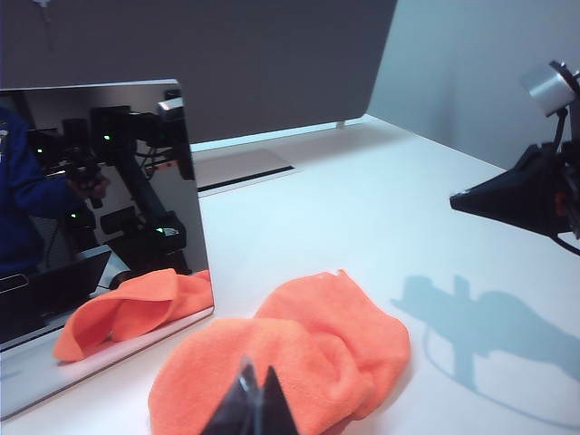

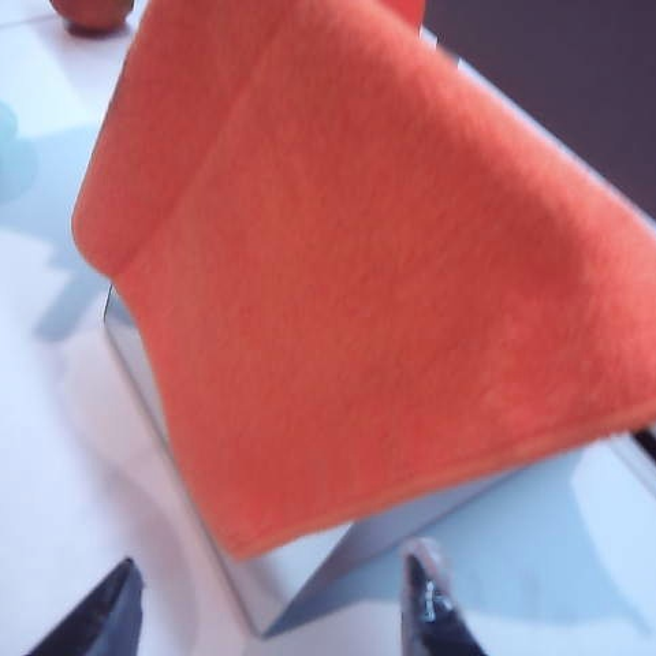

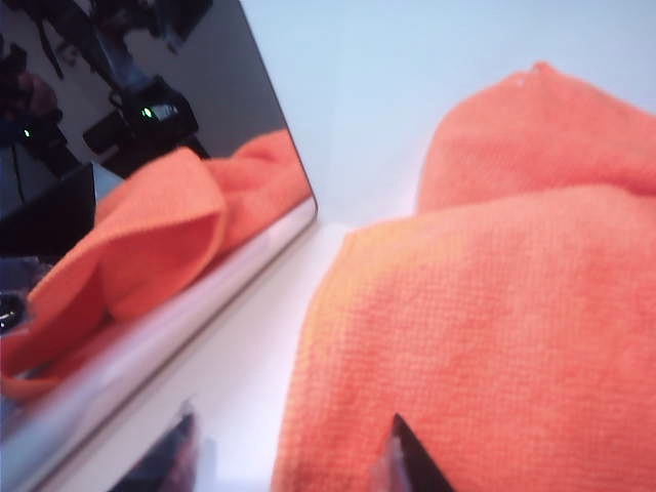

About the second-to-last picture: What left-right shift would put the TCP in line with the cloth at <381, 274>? 2.1 cm right, approximately.
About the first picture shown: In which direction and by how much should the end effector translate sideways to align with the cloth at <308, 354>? For the cloth at <308, 354>: 1.6 cm right.
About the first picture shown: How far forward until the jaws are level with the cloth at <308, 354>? 17.6 cm ahead.
